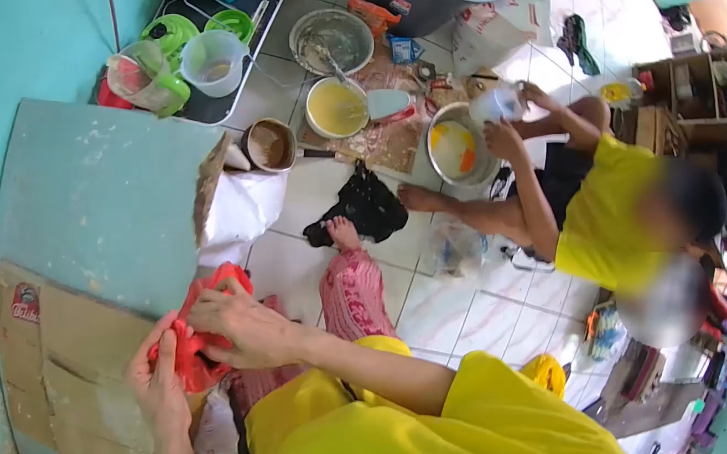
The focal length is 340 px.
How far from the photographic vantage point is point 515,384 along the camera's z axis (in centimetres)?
26.6

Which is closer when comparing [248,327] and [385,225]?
[248,327]

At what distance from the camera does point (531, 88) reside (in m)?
0.833

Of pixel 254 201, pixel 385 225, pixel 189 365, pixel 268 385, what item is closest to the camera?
pixel 189 365

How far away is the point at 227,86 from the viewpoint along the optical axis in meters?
0.783

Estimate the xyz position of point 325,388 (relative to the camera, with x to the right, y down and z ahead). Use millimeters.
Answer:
(-51, 228, 441)

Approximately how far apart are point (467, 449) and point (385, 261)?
1.022 m

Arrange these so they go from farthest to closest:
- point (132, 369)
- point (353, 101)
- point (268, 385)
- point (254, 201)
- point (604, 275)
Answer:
point (353, 101) > point (254, 201) > point (604, 275) > point (268, 385) > point (132, 369)

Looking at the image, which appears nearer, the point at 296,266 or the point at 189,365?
the point at 189,365

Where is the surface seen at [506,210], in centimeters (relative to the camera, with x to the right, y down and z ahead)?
(37.7, -5.2, 84.1)

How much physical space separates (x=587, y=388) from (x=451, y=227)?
157.4 cm

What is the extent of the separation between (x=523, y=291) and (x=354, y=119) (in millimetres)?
1034

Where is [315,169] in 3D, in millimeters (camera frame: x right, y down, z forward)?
(-163, -199, 1161)

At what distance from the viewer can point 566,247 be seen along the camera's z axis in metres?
0.777

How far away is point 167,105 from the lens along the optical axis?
2.284 ft

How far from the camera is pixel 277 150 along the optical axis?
3.584 feet

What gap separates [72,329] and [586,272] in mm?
1133

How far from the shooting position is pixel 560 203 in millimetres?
967

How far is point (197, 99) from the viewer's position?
0.802 meters

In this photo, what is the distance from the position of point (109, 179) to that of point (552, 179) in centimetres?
122.2

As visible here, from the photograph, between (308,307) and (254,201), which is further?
(308,307)

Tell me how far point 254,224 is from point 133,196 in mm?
458

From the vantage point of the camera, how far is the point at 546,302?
57.78 inches
